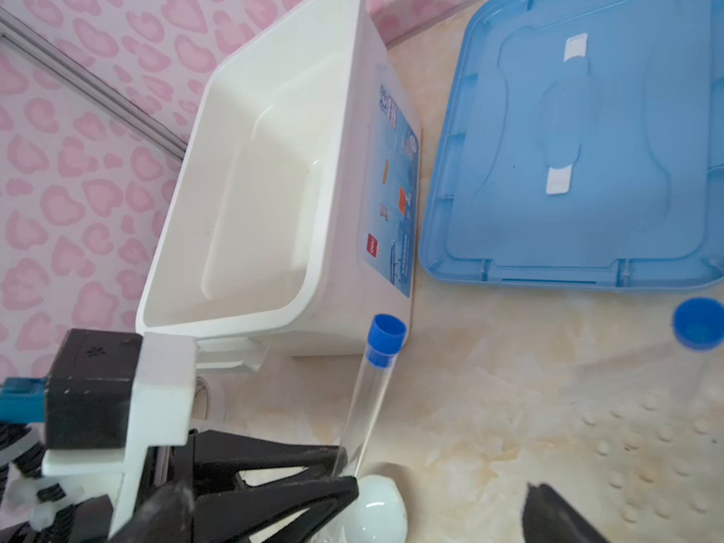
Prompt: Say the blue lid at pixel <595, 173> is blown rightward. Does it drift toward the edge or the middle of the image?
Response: the edge

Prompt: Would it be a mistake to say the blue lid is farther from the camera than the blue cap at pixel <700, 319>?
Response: no

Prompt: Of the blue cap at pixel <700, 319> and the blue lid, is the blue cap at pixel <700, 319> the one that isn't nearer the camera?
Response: no

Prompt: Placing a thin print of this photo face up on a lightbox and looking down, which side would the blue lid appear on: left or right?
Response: right

